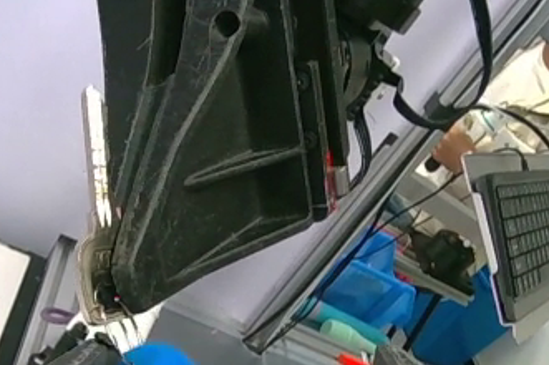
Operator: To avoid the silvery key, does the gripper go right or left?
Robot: right
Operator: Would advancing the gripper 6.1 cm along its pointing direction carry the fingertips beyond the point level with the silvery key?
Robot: yes
